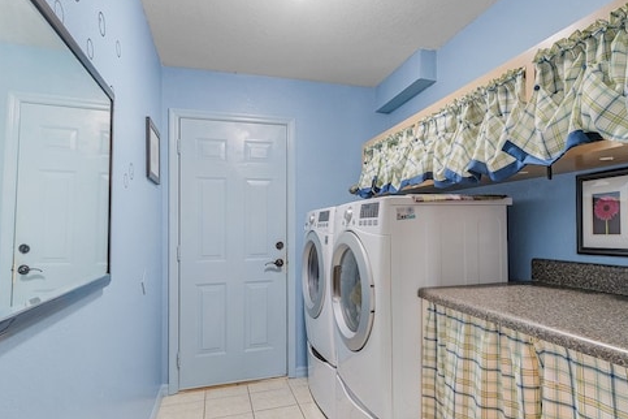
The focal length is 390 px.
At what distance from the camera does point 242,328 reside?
9.96 feet

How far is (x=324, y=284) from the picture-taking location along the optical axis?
91.3 inches

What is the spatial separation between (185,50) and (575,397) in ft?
9.27

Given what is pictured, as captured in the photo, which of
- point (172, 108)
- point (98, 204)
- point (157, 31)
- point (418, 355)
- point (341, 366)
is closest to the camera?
point (98, 204)

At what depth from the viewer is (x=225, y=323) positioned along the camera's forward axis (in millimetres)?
3017

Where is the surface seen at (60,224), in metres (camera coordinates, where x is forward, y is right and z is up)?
(0.99, -0.60, -0.04)

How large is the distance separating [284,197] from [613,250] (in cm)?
224

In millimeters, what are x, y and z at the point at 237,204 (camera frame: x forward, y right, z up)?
(3066, -578, 32)

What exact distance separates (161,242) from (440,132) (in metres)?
2.08

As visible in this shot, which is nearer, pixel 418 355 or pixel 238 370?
pixel 418 355

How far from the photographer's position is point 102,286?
4.42 feet

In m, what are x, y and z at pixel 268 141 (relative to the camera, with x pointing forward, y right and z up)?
(3.14, -0.35, 0.54)

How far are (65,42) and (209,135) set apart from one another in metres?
2.05

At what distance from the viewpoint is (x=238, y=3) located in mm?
2143

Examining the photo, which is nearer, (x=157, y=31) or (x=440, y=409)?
(x=440, y=409)

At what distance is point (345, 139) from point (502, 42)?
153cm

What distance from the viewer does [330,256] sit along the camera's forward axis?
2.19 m

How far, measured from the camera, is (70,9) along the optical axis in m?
1.13

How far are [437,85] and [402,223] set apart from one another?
143 cm

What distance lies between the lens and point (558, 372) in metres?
0.97

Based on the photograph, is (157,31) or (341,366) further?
(157,31)

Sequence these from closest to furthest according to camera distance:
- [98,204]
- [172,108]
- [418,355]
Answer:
[98,204] < [418,355] < [172,108]

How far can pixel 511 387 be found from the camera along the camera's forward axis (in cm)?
113
